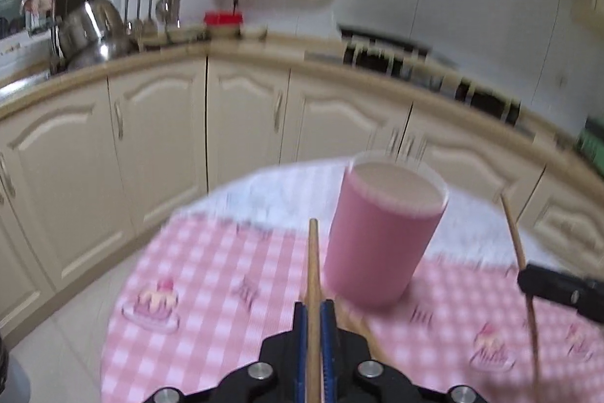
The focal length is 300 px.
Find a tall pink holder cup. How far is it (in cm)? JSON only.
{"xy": [390, 209], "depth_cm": 19.2}
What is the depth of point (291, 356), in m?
0.089
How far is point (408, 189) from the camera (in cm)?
25.2
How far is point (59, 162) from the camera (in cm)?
66.9
